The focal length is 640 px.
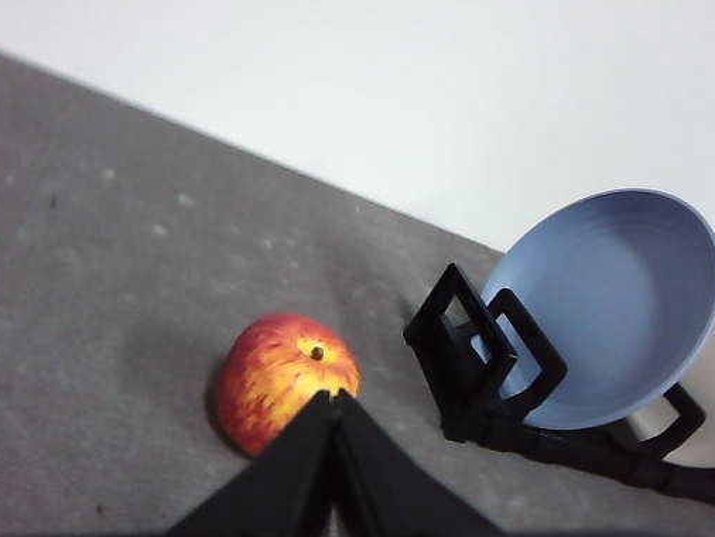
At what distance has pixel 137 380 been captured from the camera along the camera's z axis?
347 millimetres

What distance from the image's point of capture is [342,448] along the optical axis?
103mm

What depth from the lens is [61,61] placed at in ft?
2.199

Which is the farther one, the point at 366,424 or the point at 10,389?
the point at 10,389

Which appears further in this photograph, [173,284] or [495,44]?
[495,44]

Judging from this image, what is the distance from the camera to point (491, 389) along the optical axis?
43.4 centimetres

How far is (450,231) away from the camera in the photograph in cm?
87.0

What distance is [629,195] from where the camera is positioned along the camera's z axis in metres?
0.513

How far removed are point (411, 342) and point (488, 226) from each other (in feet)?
1.261

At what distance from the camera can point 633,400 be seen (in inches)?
17.16

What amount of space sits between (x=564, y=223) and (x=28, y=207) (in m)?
0.416

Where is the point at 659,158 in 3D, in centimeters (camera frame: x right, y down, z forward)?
(39.5, -14.3, 86.5)

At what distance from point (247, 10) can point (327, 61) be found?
0.100 metres

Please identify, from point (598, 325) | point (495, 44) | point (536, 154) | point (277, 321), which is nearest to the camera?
point (277, 321)

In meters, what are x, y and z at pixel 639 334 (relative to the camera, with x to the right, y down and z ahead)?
(0.205, 0.048, 0.478)

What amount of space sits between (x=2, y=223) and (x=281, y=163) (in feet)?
1.324

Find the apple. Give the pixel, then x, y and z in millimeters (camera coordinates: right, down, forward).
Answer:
(283,379), at (-37, 55, 314)

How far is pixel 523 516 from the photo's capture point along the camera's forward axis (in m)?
0.414
